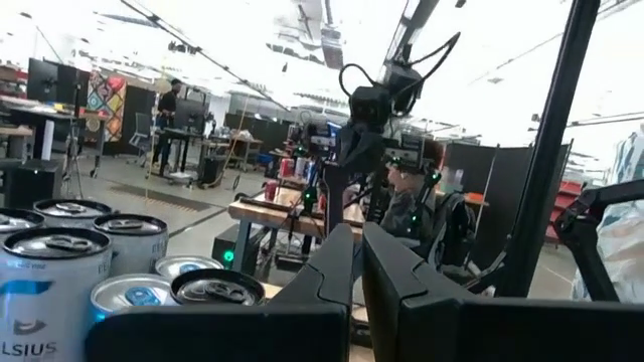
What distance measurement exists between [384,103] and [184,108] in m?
5.687

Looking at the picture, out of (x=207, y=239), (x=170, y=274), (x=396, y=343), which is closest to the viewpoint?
(x=396, y=343)

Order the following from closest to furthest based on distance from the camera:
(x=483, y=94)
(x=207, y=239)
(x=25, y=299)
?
1. (x=25, y=299)
2. (x=207, y=239)
3. (x=483, y=94)

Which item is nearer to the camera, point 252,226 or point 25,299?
point 25,299

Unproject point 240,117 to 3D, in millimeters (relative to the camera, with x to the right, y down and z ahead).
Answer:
(-1411, -1133, 5539)

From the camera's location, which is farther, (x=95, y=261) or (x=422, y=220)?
(x=422, y=220)

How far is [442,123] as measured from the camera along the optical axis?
5.017 metres

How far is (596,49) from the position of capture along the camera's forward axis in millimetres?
3495

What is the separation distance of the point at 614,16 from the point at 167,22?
5224 mm

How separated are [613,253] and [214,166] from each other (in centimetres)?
531.2

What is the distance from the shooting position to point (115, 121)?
5278mm

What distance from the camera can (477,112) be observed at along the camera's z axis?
4.898m

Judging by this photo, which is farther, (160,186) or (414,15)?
(160,186)

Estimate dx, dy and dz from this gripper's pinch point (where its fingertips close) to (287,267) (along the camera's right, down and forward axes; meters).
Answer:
(-0.325, 0.702, 2.681)

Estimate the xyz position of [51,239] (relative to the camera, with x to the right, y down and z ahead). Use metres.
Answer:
(-0.173, 0.036, 0.205)

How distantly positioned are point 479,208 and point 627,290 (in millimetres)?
1887

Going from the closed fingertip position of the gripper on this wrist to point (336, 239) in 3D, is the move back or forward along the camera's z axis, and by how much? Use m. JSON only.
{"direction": "back", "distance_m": 0.019}

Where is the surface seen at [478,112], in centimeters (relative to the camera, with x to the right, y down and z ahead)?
(233.1, -108.2, 489.6)

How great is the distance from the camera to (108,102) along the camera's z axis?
5.182 metres

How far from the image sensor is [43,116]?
3.414 m

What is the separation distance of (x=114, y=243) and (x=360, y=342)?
59.7cm

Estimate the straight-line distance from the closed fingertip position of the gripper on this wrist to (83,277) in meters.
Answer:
0.177

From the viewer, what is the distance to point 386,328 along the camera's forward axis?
0.239 ft

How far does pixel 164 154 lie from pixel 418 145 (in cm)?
590.6

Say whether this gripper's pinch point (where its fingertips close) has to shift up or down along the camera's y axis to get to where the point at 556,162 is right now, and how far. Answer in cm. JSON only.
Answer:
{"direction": "up", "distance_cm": 6.1}

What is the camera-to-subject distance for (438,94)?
4936mm

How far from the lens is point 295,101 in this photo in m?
5.347
